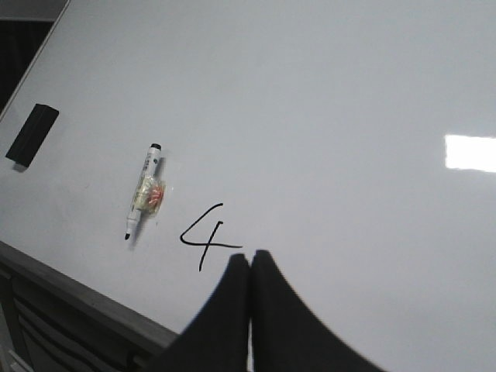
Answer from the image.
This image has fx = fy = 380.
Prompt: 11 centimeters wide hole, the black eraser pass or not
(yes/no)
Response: yes

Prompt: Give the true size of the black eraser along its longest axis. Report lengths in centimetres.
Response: About 14.1 centimeters, I think.

